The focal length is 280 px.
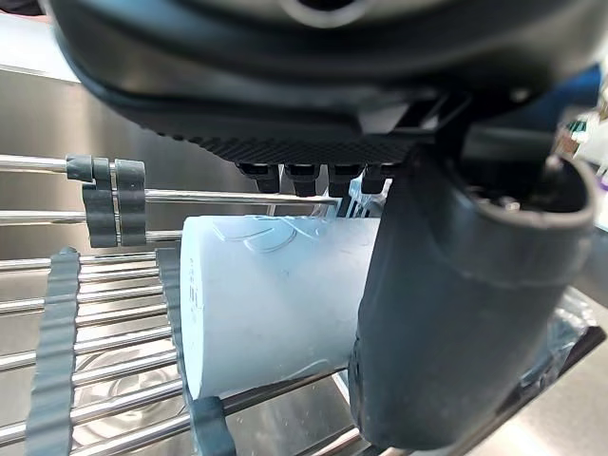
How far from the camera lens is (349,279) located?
0.097 metres

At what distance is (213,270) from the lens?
8.5 cm

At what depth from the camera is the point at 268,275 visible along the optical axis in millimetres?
88

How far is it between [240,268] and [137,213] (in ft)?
0.377

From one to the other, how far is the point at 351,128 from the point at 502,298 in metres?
0.039

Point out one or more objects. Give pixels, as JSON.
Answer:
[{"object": "wire rack", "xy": [95, 313]}]

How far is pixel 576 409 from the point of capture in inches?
5.53

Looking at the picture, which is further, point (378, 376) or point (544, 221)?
point (378, 376)

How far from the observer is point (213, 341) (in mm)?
83

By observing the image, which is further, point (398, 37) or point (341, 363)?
point (341, 363)

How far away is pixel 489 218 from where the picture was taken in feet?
0.137

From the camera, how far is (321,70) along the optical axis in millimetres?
43

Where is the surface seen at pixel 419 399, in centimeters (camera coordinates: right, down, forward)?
(2.3, 3.5, 6.3)

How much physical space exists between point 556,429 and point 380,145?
0.160 m

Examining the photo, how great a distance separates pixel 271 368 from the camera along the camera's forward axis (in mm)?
91

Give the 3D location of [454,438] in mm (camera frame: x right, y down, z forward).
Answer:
(33, 47, 69)

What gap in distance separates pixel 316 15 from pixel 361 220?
0.083m

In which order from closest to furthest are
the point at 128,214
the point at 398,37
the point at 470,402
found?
the point at 398,37 < the point at 470,402 < the point at 128,214
